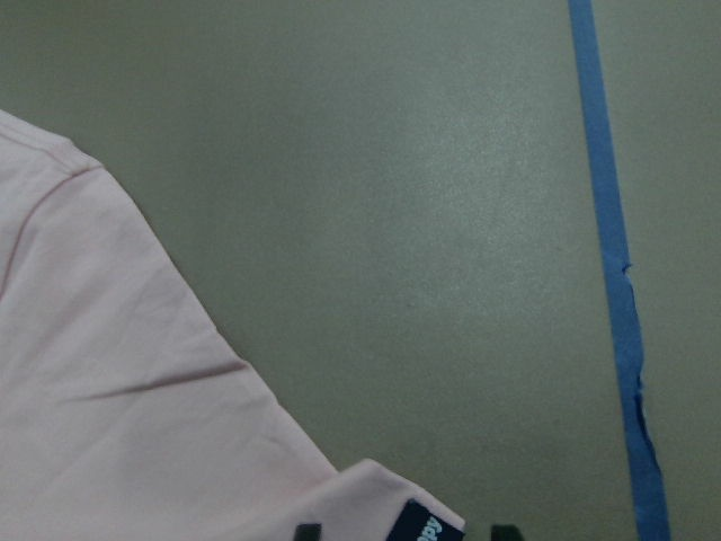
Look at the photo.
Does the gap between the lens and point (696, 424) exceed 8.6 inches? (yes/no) No.
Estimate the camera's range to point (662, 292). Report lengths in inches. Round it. 7
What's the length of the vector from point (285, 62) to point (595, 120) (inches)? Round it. 5
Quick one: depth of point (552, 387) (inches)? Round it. 7
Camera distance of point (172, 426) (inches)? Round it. 7
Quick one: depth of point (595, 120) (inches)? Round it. 8
